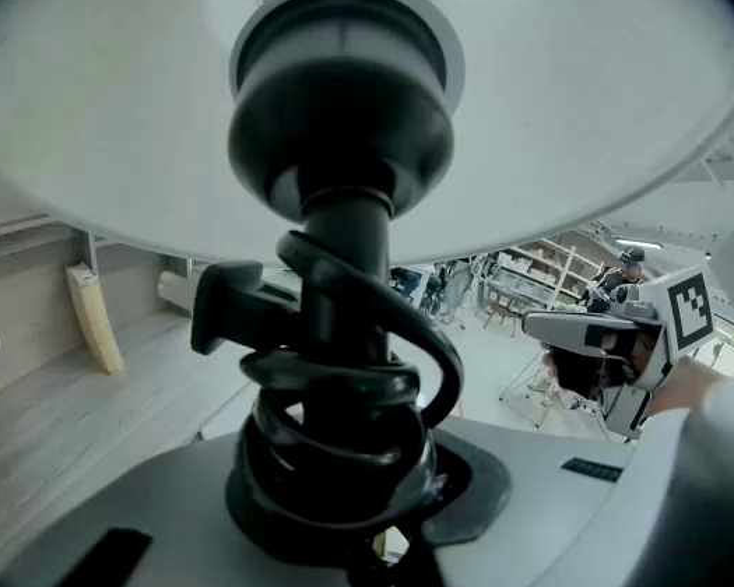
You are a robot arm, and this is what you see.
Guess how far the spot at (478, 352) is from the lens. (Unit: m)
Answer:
2.440 meters, roughly.
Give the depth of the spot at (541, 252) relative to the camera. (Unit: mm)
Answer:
Around 3857 millimeters.
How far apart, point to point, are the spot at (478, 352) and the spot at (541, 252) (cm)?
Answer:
About 322.6 centimeters apart.
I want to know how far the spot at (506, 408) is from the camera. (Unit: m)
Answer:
Looks like 1.596 meters.
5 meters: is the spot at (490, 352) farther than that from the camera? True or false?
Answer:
false
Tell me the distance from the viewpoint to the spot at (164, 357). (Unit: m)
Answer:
The spot at (164, 357) sits about 0.396 meters away.
